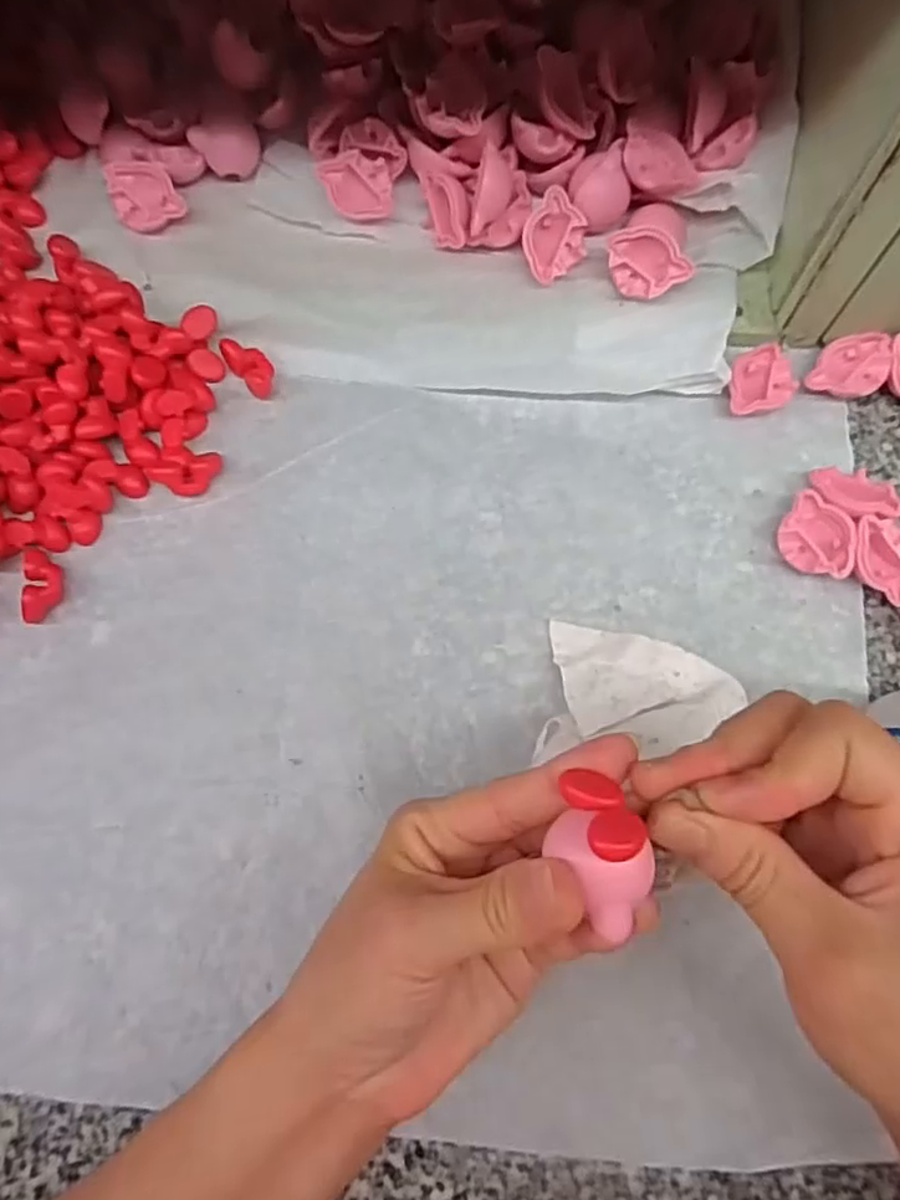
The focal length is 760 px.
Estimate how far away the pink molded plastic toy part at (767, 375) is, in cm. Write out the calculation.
Edge pixels: (763, 344), (762, 414)
Actual size ≈ 3.1 cm
Size in the image = √((763 - 762)² + (414 - 344)²) = 70 px
Depth = focal length × actual size / size in the image = 760 × 3.1 / 70 = 33.7 cm
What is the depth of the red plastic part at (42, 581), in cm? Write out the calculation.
Edge pixels: (39, 548), (36, 624)
Actual size ≈ 3.2 cm
Size in the image = √((39 - 36)² + (624 - 548)²) = 76 px
Depth = focal length × actual size / size in the image = 760 × 3.2 / 76 = 32.0 cm
